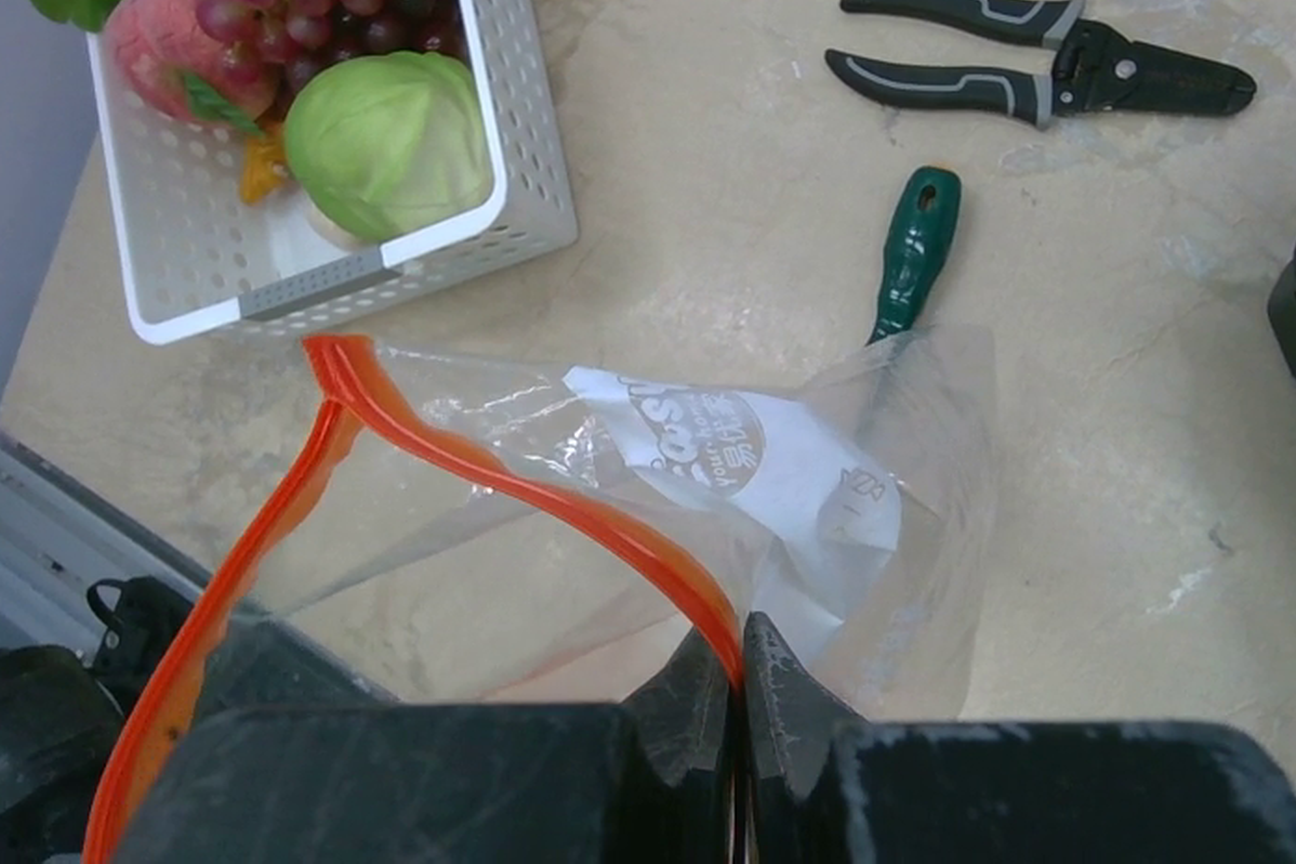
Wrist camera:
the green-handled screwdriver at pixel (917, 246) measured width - 2.6 centimetres.
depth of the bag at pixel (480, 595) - 41.8 centimetres.
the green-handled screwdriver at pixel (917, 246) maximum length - 7.1 centimetres.
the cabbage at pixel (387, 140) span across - 8.7 centimetres.
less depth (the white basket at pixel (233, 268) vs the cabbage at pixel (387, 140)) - The cabbage.
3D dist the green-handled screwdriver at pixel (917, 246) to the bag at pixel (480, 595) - 27.7 centimetres.
